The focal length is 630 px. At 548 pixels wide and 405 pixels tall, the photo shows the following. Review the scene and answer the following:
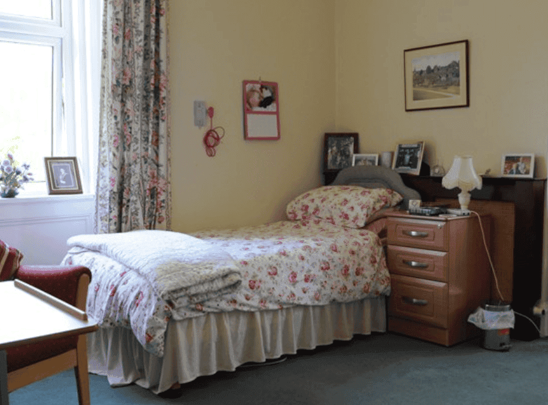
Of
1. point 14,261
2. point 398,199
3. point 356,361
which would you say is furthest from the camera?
point 398,199

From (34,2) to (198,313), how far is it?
2.14 metres

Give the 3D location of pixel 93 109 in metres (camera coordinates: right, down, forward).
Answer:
(-1.10, -0.57, 3.83)

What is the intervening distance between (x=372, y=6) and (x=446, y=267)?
2135 millimetres

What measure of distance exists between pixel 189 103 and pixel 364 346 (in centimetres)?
187

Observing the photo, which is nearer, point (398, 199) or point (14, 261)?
point (14, 261)

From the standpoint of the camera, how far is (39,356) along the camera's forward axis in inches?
92.2

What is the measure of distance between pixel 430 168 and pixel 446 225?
0.86 m

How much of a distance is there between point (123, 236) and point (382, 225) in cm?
161

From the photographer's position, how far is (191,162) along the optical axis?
4.10 m

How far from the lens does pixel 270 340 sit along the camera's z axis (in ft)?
10.8

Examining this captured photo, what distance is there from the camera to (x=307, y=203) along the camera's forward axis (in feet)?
14.3

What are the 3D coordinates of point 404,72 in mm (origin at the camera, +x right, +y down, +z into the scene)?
(919, -914, 4401)

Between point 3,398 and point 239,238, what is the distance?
1892mm

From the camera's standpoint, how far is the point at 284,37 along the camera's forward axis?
4595 mm

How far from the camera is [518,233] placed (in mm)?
3714

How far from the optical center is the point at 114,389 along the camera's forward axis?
9.65ft

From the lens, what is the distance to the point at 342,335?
363cm

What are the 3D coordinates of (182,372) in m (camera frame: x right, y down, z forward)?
(-0.42, 0.78, 2.87)

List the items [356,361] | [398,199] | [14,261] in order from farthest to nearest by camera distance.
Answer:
[398,199] → [356,361] → [14,261]

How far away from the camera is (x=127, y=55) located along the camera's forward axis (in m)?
3.70

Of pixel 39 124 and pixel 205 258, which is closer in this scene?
pixel 205 258

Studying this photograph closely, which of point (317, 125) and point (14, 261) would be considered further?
point (317, 125)
